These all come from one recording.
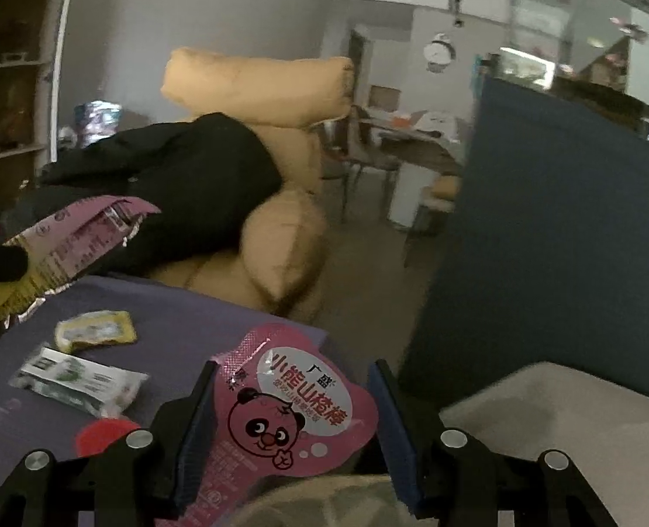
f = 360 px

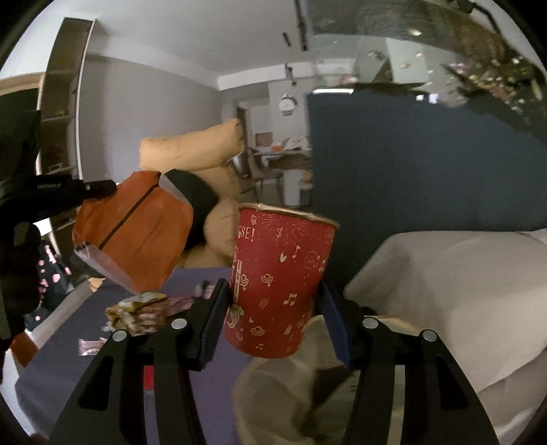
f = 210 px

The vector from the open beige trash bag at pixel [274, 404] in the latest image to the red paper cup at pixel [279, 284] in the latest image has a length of 0.23 metres.
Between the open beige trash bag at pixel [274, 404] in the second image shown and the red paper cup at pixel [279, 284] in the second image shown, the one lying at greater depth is the open beige trash bag.
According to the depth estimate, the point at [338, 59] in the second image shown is 2.92 metres from the camera.
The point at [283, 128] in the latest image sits 4.00 metres from the camera.
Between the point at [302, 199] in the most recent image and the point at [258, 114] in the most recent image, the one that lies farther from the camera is the point at [258, 114] in the most recent image.
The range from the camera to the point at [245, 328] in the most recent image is 0.10 metres.
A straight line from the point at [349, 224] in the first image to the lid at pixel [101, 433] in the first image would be 2.66 metres long.
